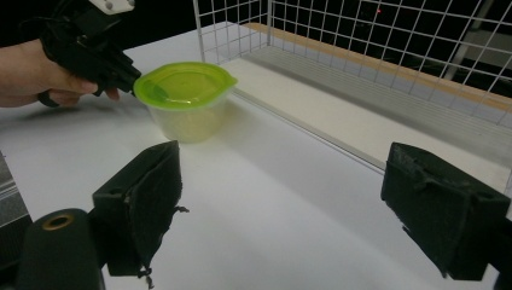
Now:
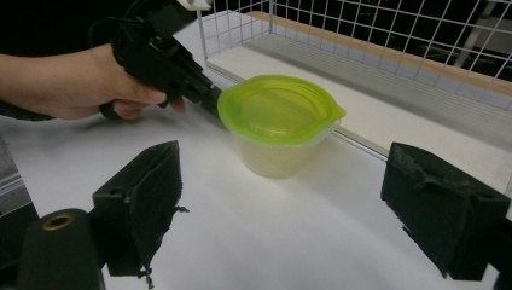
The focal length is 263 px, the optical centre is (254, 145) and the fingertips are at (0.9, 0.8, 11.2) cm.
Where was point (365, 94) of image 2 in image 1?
[361, 107]
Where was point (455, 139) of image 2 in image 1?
[450, 153]
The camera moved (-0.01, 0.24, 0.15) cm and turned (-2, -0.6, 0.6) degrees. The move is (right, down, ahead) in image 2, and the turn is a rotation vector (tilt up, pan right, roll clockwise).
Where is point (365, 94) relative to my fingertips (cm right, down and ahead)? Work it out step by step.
In image 1: (361, 107)
Lens distortion: small
Without the rotation = (361, 107) rotated by (2, 0.6, -0.6) degrees = (364, 96)
Disparity in y = 96 - 94 = 2 px, too small to triangulate
Depth by eye ~ 33.3 cm
Right of the camera = (x - centre x) * depth / focal length = (365 - 254) * 33.3 / 263 = 14.1 cm
Down from the camera = (y - centre y) * depth / focal length = (94 - 145) * 33.3 / 263 = -6.5 cm
Offset = (right, down, depth) - fingertips = (14.1, -6.5, 33.3) - (0.9, 0.8, 11.2) = (13.2, -7.3, 22.1) cm
Between the fingers? no
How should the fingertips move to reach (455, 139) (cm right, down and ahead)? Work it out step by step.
In image 1: (450, 153)
Lens distortion: small
Without the rotation = (450, 153) rotated by (2, 0.6, -0.6) degrees = (454, 142)
Disparity in y = 142 - 139 = 3 px, too small to triangulate
Depth by eye ~ 26.8 cm
Right of the camera ~ 20.7 cm
Down from the camera ~ -0.6 cm
Offset = (right, down, depth) - fingertips = (20.7, -0.6, 26.8) - (0.9, 0.8, 11.2) = (19.8, -1.4, 15.6) cm
Between the fingers? no
